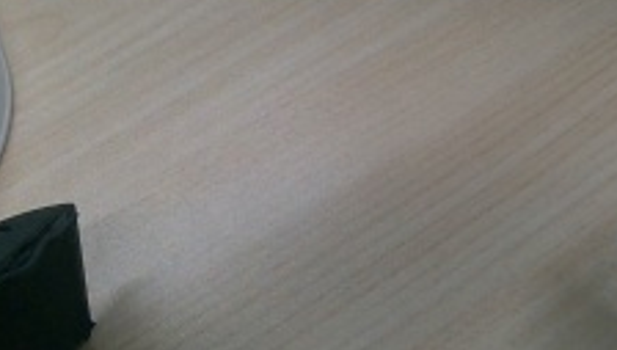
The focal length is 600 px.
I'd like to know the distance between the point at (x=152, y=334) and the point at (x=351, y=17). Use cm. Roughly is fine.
Around 8 cm, point to point.
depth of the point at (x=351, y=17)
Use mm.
The camera is 133 mm from the point at (x=351, y=17).
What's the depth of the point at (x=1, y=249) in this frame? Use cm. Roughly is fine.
Close to 7 cm.
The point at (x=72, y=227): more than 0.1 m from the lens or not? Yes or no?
No.
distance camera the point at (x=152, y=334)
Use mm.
Roughly 100 mm from the viewpoint.
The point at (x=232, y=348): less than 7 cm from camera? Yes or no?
No.
